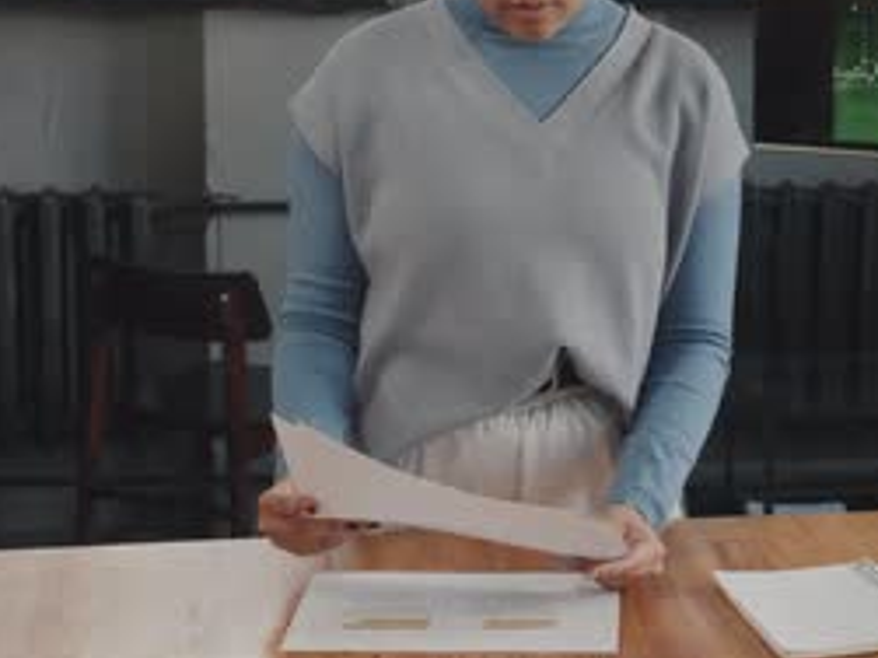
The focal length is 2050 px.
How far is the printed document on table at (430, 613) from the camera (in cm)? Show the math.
Endpoints: (294, 611), (620, 615)
Physical size ≈ 26.8 cm
Size in the image = √((620 − 294)² + (615 − 611)²) = 326 px
Distance from the camera = focal length × physical size / size in the image = 2050 × 26.8 / 326 = 168.5 cm
